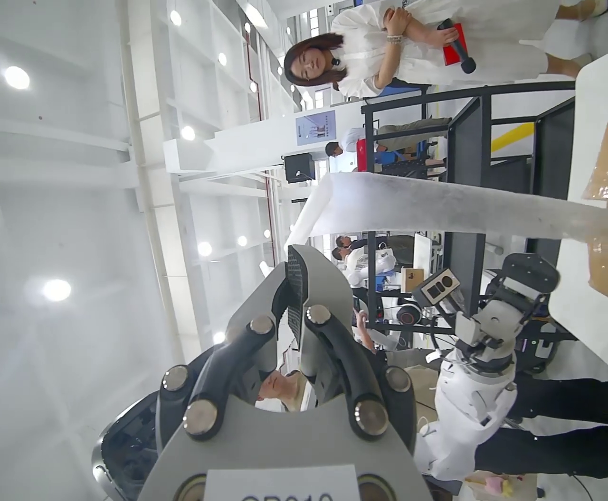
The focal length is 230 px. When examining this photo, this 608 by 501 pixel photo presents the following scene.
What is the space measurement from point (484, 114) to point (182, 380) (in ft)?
2.962

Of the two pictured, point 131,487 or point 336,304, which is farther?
point 131,487

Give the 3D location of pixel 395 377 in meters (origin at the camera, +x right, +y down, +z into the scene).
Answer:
(0.029, 0.039, 0.068)

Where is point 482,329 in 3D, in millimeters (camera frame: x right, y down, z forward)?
(237, 102, 286)

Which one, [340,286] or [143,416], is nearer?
[340,286]

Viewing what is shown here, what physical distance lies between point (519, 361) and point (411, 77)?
145.2 centimetres

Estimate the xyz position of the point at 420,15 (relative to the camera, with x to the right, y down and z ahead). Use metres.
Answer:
(0.528, -1.020, 0.891)

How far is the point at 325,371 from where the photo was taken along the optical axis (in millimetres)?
79

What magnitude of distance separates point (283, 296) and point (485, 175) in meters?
0.824

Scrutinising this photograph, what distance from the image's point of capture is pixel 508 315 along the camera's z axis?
27.0 centimetres

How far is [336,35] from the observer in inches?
39.56

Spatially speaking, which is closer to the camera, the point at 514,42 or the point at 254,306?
the point at 254,306

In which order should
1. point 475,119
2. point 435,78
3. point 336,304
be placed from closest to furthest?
point 336,304, point 475,119, point 435,78

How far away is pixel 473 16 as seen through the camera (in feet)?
2.756

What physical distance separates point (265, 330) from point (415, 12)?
1440 millimetres

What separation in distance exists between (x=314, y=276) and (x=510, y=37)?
4.980 ft

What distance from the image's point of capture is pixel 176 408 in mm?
61

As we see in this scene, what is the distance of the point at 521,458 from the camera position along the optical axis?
22.64 inches

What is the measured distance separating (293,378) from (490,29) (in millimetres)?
1754

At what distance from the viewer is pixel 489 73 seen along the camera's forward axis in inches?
36.22

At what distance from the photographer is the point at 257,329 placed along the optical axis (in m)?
0.081

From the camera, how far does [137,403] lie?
364mm

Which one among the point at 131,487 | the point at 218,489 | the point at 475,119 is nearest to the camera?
the point at 218,489
